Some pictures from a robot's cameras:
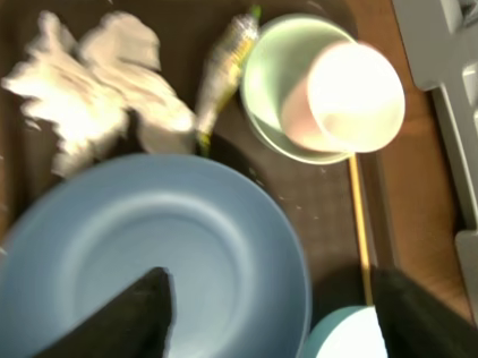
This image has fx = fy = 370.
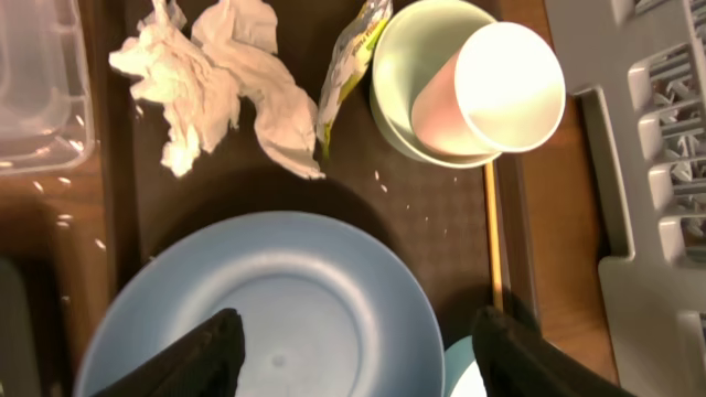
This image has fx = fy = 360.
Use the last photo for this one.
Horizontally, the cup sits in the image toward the right.
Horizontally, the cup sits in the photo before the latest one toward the right.
